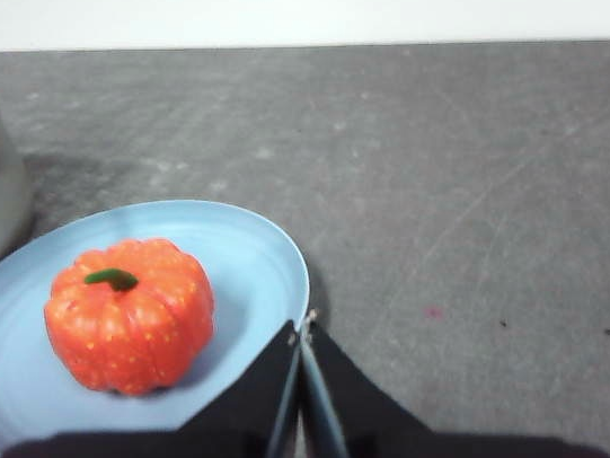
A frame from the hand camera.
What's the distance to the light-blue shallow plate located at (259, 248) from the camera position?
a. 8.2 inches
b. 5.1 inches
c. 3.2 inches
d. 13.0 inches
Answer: d
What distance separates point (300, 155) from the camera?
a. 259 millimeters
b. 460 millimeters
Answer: b
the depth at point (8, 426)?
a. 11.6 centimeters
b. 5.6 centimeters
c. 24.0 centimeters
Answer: c
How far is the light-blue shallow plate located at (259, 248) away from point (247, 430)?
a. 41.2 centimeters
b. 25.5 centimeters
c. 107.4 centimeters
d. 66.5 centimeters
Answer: b
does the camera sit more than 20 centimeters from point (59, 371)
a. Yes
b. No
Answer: a
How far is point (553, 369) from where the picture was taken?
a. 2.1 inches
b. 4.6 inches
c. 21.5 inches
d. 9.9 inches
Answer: d
